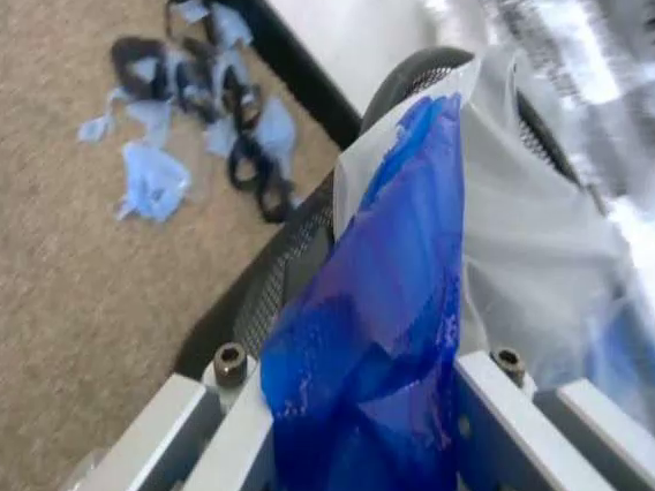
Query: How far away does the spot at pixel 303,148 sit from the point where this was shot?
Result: About 0.468 meters
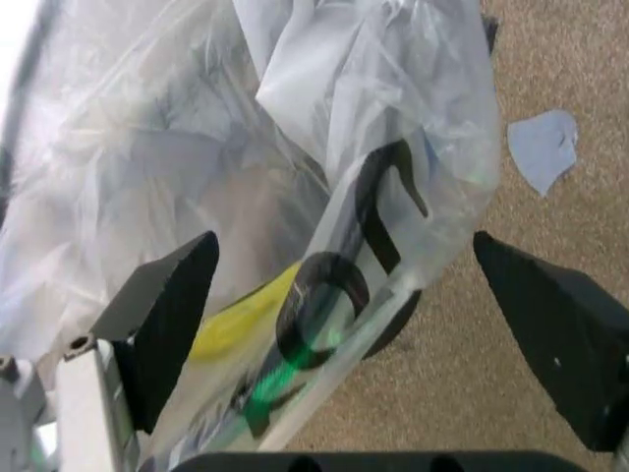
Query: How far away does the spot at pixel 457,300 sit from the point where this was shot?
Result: About 0.305 meters
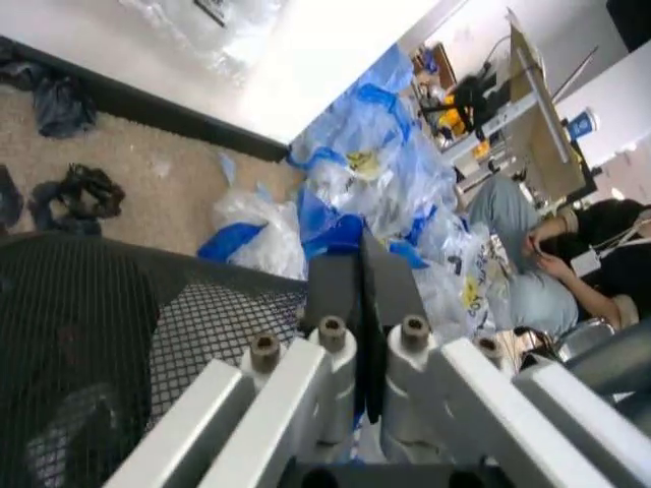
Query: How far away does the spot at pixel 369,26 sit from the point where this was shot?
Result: About 0.606 meters
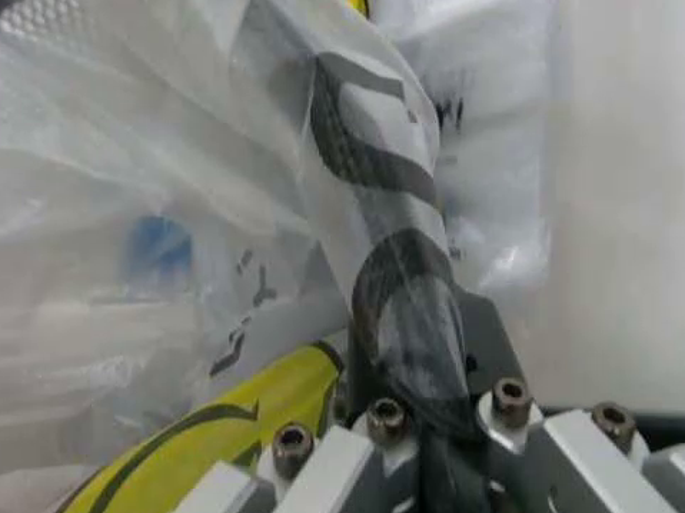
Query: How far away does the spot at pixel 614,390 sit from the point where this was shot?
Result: About 0.426 meters
